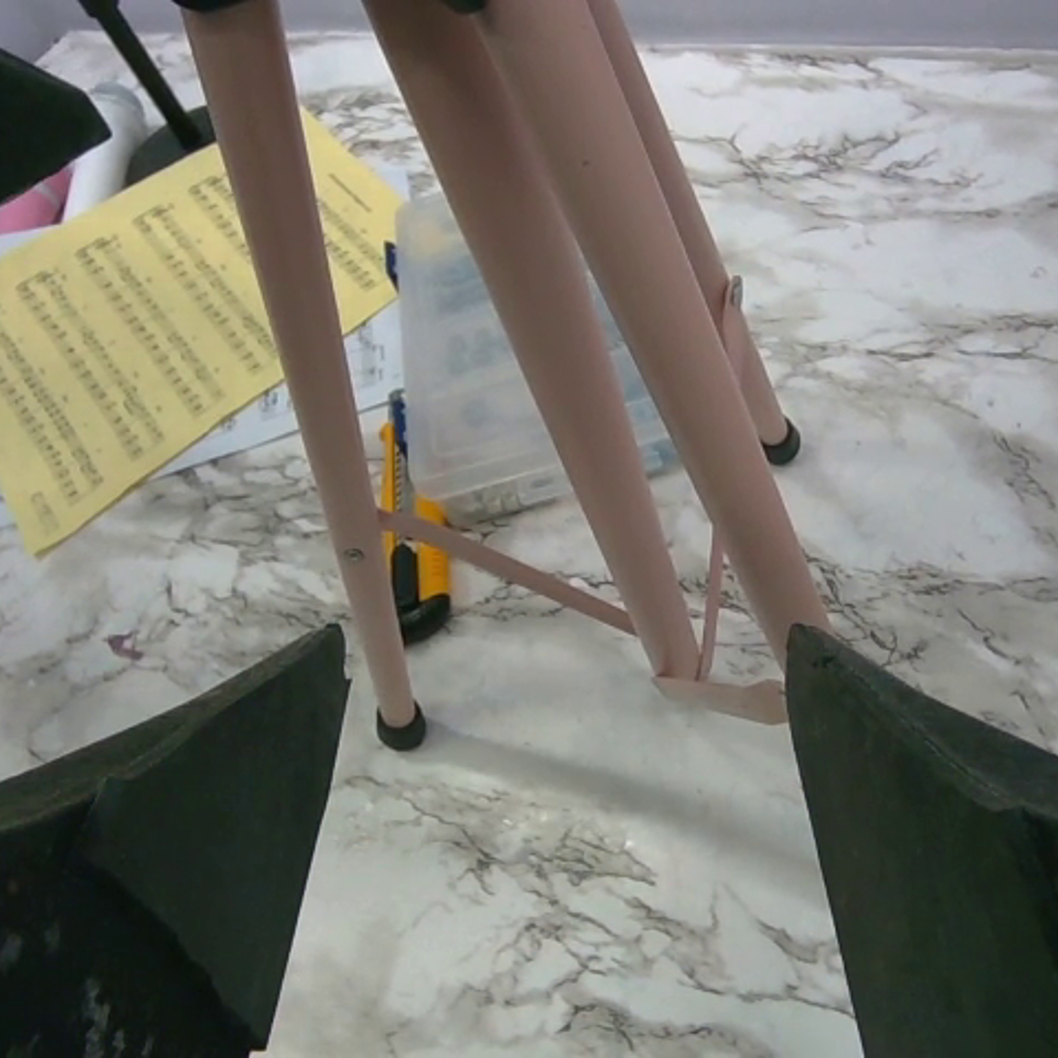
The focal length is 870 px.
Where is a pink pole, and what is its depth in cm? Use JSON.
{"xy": [547, 45], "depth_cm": 9.9}
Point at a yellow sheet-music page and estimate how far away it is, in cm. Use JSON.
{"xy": [91, 353], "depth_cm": 52.5}
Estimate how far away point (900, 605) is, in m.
0.350
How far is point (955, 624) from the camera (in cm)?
34.1
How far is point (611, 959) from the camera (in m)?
0.307
